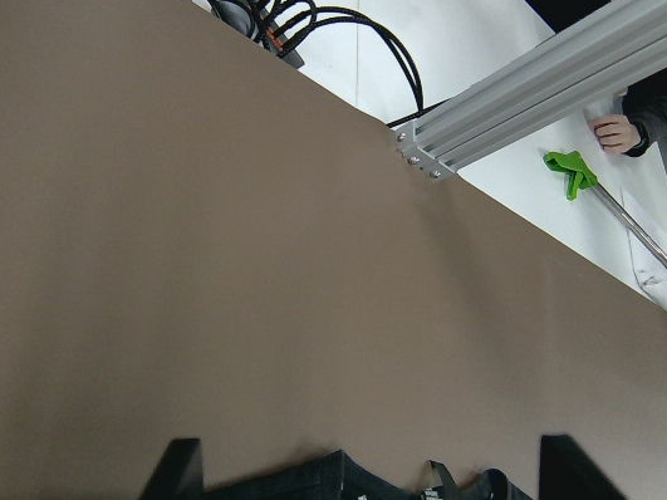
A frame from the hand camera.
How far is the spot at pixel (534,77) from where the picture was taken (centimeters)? 46.8
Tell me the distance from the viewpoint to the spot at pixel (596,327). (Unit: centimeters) 74.7
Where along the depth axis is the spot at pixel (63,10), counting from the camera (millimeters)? 355
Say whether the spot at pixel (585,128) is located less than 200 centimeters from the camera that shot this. yes
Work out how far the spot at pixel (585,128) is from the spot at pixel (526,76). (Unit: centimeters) 84.2
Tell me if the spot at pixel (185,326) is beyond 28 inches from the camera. no
